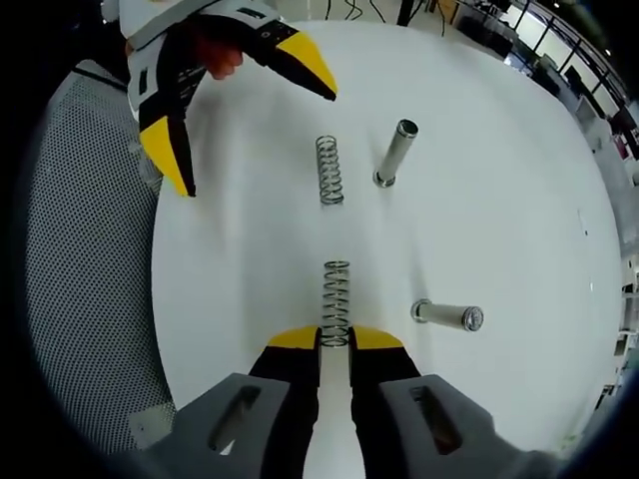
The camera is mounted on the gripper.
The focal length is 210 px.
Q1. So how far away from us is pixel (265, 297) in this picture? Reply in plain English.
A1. By my estimate, pixel (265, 297) is 5.1 in from the camera.

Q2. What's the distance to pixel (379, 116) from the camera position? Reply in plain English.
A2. Pixel (379, 116) lies at roughly 6.7 in from the camera.

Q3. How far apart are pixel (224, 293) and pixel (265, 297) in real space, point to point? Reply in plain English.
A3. The estimated distance from pixel (265, 297) to pixel (224, 293) is 1.2 in.

